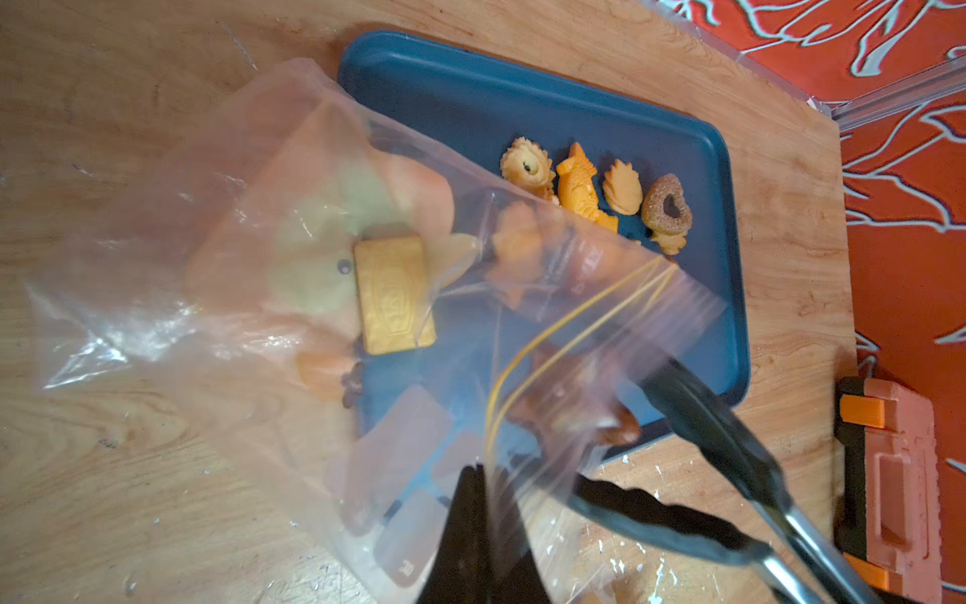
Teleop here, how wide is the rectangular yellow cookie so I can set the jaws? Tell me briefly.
Close to 3.9 centimeters.
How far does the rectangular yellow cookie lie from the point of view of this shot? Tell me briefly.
18.8 centimeters or so.
